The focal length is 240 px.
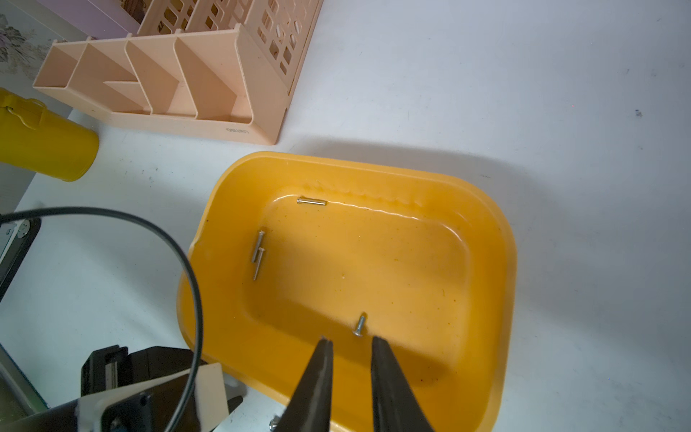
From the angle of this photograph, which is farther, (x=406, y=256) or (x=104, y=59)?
(x=104, y=59)

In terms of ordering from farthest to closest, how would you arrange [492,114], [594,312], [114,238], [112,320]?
1. [114,238]
2. [112,320]
3. [492,114]
4. [594,312]

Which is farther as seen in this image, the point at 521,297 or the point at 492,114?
the point at 492,114

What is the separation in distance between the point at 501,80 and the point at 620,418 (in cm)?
26.4

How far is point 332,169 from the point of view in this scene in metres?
0.201

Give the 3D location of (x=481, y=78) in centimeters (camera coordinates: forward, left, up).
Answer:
(24.6, -13.8, 12.9)

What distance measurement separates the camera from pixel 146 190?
1.118ft

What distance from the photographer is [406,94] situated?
26.5cm

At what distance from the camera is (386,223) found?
0.763 feet

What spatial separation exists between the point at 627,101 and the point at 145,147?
56.3 cm

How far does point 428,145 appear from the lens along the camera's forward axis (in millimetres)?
244

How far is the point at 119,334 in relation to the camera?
295 mm

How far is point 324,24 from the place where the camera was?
1.064 feet

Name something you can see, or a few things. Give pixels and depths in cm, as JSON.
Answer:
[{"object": "box", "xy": [358, 168], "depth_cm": 18.6}]

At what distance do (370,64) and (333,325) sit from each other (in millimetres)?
272

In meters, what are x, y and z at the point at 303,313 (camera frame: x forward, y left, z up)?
(0.235, 0.040, -0.089)

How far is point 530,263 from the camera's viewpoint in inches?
7.75

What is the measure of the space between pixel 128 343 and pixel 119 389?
19.0 centimetres
